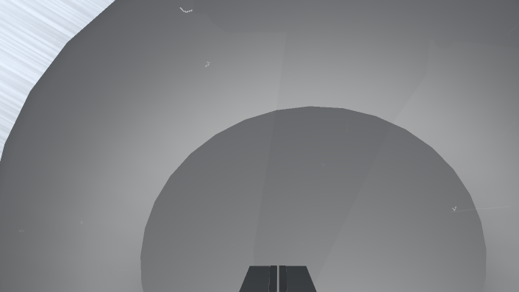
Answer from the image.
Q: Is the plate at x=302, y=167 less than 3 in away from the gripper tips or not? (yes/no)
A: Yes.
Q: What tool-frame translation puts the tip on the surface at x=79, y=18? (Unit: inches) Answer in a sentence.
A: The displacement from the fingertips to the surface at x=79, y=18 in the end-effector frame is 2.4 in to the left, 3.4 in up and 0.3 in forward.
Q: The surface at x=26, y=2 is on the left or the right of the end effector? Answer in a sentence.
A: The surface at x=26, y=2 lies to the gripper's left.
Q: What's the vertical misalignment between the gripper heading and the surface at x=26, y=2, seen in the wrist cam? (Unit: inches) Answer in a sentence.
A: Seen from the wrist camera, the surface at x=26, y=2 sits off the gripper axis vertically, at 3.6 in up.
Q: how far forward must the claw go to be level with the surface at x=26, y=2
(Unit: inches) Answer in a sentence.
A: Projected onto the approach axis, the distance from the fingertips to the surface at x=26, y=2 comes to 0.3 in.
